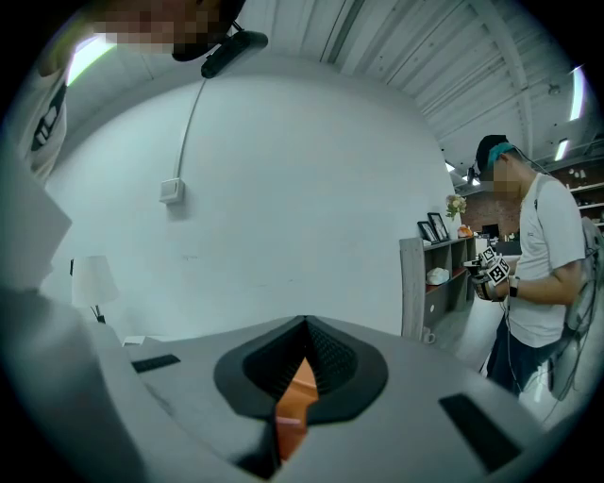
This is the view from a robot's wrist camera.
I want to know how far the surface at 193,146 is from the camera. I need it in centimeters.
45.1 centimeters

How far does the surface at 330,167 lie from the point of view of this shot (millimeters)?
599 millimeters

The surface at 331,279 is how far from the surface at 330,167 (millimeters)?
498 millimeters

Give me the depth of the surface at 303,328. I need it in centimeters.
9.7 centimeters

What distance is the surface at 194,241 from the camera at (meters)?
0.450 meters

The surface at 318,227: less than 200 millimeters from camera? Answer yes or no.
no

